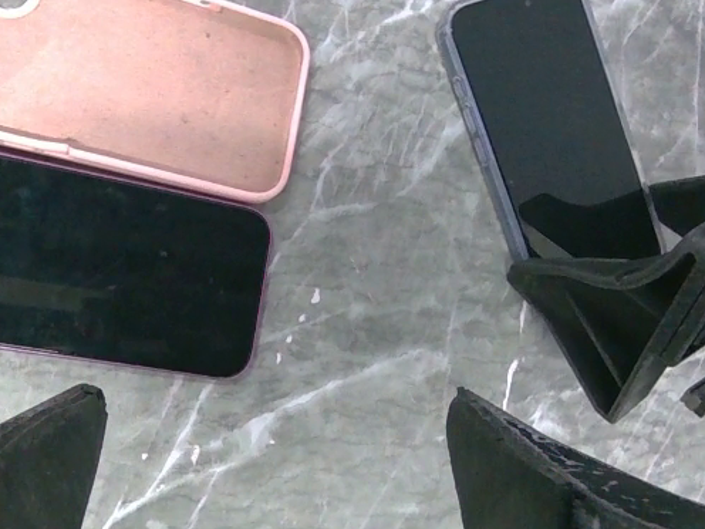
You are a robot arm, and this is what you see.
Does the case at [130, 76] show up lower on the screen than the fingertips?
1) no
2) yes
1
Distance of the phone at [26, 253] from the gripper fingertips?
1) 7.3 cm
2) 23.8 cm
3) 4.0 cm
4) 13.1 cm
4
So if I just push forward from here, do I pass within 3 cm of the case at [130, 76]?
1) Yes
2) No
2
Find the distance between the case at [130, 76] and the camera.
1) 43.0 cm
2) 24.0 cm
2
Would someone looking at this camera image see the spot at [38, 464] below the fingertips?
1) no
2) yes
2
